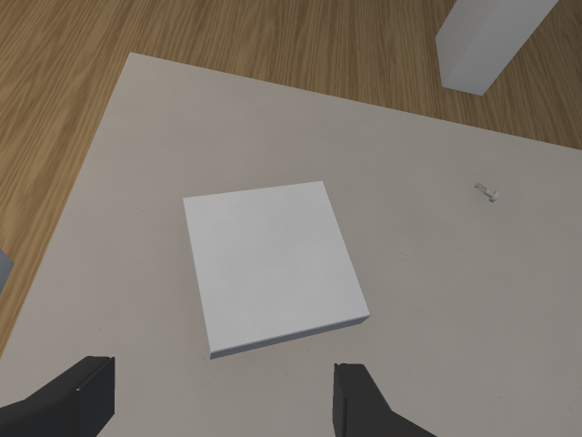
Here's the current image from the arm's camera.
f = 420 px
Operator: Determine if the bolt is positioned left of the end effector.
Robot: nope
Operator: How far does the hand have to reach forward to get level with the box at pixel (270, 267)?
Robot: 17.0 centimeters from the fingertips.
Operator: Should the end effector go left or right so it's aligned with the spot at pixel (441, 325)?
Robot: Right, that's it.
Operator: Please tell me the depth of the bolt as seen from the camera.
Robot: About 40.0 centimeters.
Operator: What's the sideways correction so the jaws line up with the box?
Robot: It comes to 0.7 centimeters right.
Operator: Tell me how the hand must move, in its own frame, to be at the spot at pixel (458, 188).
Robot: 18.4 centimeters right, 6.7 centimeters up and 27.6 centimeters forward, gripper frame.
